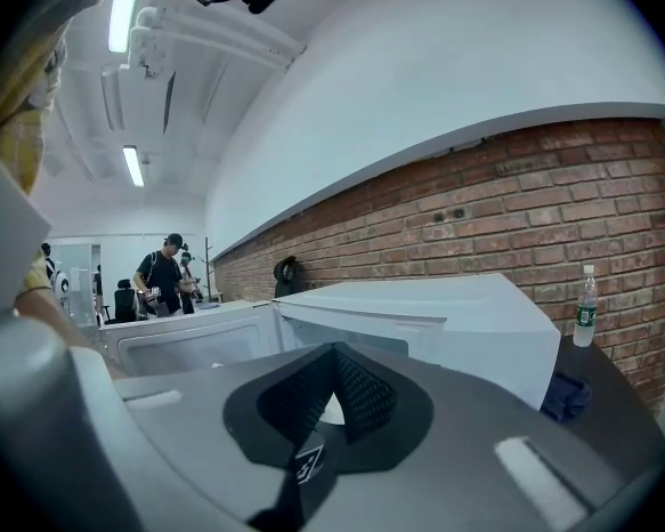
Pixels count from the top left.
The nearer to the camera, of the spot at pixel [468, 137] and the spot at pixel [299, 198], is the spot at pixel [468, 137].
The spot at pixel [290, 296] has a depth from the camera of 41.2 centimetres.
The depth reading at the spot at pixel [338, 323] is 25.3 centimetres.
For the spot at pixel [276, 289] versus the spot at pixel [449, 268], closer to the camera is the spot at pixel [449, 268].
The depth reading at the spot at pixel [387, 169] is 61.8 centimetres.
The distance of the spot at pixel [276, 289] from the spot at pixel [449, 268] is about 111.7 centimetres.
